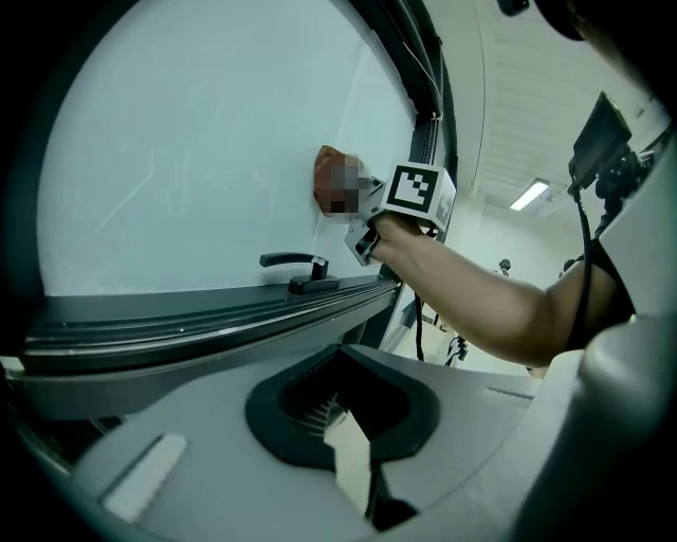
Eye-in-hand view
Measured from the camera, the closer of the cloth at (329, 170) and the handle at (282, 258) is the handle.
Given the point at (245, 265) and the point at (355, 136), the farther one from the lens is the point at (355, 136).
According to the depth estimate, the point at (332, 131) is twenty-five centimetres from the camera.
